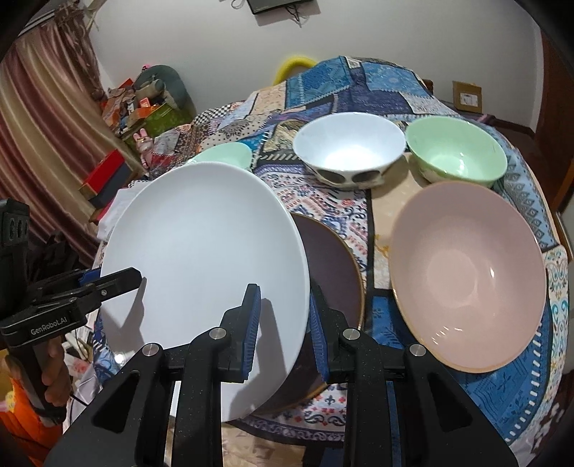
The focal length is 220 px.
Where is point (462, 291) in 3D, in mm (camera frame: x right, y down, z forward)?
(159, 46, 143)

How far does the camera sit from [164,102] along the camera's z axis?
1320mm

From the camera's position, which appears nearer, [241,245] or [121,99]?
[241,245]

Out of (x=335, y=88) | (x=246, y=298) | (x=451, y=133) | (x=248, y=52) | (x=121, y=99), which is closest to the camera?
(x=246, y=298)

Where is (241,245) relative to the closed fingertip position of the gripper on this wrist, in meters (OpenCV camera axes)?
(-0.027, -0.032, 0.016)

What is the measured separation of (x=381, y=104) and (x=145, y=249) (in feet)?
1.776

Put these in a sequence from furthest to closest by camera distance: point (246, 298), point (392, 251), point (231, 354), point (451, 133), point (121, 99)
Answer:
point (121, 99) → point (451, 133) → point (392, 251) → point (246, 298) → point (231, 354)

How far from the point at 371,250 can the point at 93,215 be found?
1336mm

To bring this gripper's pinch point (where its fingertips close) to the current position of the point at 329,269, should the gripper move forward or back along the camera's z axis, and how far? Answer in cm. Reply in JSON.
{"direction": "forward", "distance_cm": 4.9}

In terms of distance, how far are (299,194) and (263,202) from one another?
130mm

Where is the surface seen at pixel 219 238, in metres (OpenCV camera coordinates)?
(-0.044, 0.000, 0.154)

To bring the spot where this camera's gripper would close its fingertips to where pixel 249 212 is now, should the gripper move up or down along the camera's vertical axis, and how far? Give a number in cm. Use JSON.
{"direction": "up", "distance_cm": 5.4}

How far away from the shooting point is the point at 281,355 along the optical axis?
0.351 feet

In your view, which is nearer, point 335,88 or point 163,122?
point 335,88

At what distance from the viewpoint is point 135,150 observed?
55.25 inches

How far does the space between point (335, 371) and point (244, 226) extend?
107 millimetres

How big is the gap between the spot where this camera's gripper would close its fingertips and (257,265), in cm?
2.6

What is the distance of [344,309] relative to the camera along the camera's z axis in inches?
6.03

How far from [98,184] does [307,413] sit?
120.8cm

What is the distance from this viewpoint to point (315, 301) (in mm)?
102

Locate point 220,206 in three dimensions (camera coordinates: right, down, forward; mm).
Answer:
(-44, -23, 156)

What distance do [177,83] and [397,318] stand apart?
1898 mm

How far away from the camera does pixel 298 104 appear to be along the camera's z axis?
0.643 meters

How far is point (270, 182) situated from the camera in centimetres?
29.3

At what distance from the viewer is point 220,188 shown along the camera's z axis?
0.509 feet

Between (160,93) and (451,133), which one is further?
(160,93)

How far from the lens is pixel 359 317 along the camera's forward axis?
0.473ft
